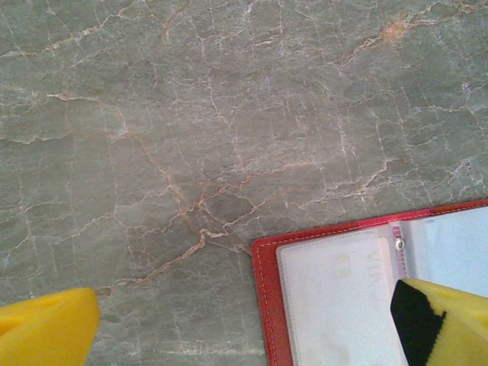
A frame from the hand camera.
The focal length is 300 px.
side shift to align with the wallet: Right by 4.2 cm.
